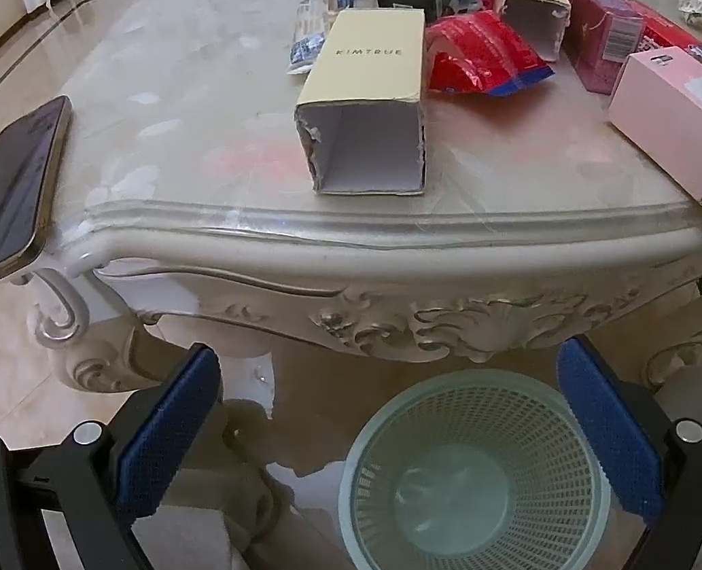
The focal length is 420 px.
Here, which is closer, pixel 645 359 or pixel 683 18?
pixel 683 18

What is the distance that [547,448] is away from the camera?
1.321 feet

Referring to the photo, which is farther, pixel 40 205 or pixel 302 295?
pixel 302 295

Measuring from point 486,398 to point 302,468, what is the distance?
1.012ft

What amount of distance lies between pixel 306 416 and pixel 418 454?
0.593 ft

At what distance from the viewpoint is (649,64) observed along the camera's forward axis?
0.479ft

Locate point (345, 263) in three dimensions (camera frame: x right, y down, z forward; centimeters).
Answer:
(-0.2, -0.9, 17.4)

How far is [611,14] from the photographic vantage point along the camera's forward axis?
163mm

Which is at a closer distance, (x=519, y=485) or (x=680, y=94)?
(x=680, y=94)

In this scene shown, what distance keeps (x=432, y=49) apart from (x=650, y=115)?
123mm

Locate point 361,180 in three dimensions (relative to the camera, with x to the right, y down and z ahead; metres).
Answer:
(0.004, -0.043, 0.170)

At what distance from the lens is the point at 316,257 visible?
0.576 ft

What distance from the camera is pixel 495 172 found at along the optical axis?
7.01 inches

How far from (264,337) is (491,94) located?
22.60 inches

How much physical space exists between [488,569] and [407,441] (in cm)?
19.3

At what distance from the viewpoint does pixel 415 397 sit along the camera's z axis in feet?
1.240

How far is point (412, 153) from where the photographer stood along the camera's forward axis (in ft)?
0.512

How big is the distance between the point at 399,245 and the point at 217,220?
0.082 meters

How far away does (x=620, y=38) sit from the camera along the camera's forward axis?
0.172m

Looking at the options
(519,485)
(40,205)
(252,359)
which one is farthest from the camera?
(252,359)

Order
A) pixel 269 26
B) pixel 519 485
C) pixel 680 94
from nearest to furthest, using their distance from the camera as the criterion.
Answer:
1. pixel 680 94
2. pixel 269 26
3. pixel 519 485

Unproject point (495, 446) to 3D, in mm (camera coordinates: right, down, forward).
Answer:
(184, 217, 500)

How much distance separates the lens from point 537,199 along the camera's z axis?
0.168 meters
